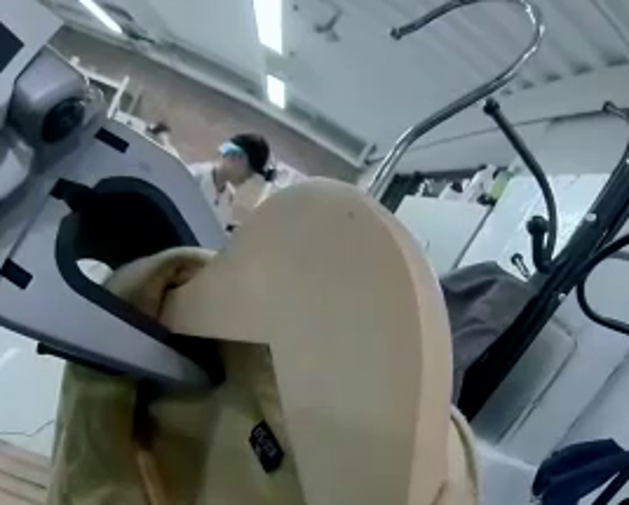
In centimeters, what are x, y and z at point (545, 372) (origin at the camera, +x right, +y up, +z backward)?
(52.4, -25.1, -66.2)

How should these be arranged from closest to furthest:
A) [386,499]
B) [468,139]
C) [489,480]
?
[386,499] < [489,480] < [468,139]

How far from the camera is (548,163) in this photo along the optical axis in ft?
5.17

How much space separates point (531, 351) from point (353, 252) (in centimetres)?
76.6

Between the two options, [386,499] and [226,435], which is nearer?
[386,499]

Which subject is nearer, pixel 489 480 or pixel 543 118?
pixel 489 480

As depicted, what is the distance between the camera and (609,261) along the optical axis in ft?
2.04

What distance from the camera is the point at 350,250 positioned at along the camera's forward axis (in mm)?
95

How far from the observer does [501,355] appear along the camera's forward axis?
1.192 feet

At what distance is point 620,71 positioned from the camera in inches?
49.89

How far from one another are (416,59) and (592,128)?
5.002ft

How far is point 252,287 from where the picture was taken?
0.379 ft

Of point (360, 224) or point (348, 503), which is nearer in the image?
point (348, 503)

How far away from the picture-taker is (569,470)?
1.441ft

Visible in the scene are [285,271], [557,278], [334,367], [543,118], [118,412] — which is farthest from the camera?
[543,118]

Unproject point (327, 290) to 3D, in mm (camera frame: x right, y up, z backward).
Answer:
(3, -10, -95)

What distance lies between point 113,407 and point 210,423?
58 millimetres

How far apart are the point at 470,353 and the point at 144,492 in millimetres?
345

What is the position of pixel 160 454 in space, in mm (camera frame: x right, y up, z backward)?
(-82, -93, -158)

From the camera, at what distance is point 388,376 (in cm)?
7.5

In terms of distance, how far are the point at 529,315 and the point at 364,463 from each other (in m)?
0.38

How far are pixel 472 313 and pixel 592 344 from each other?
0.54 metres

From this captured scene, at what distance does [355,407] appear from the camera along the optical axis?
0.08 m
